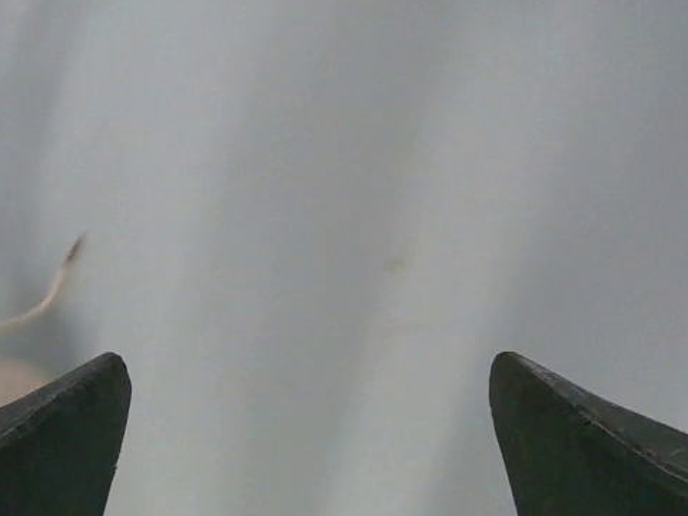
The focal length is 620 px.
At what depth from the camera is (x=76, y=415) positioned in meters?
0.11

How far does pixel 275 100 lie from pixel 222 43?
57mm

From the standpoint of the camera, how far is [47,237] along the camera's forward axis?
1.338 ft

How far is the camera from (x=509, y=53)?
1.292 feet

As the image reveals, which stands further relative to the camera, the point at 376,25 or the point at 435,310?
the point at 376,25

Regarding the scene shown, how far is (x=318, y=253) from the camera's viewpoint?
1.266 feet

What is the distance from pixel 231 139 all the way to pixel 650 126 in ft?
0.84

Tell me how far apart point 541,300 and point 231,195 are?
0.20 metres

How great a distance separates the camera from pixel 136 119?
415 millimetres

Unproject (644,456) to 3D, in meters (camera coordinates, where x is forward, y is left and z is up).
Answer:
(0.084, -0.041, -0.027)

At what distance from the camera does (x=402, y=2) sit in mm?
407

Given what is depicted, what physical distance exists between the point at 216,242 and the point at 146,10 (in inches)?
6.83

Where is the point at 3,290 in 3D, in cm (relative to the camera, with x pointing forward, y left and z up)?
(40.5, 23.2, -2.2)

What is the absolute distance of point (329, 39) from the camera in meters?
0.41

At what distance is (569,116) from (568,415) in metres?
0.32

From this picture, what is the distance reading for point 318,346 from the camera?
1.234 feet

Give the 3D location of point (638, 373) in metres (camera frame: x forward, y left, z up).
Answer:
(0.354, -0.166, -0.066)

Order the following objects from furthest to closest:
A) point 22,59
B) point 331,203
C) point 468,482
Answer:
point 22,59 → point 331,203 → point 468,482

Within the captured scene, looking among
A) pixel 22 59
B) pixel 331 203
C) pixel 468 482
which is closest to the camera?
pixel 468 482

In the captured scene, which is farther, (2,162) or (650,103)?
(2,162)

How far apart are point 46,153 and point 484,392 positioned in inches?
12.99

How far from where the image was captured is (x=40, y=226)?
16.13 inches

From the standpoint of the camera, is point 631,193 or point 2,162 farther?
point 2,162
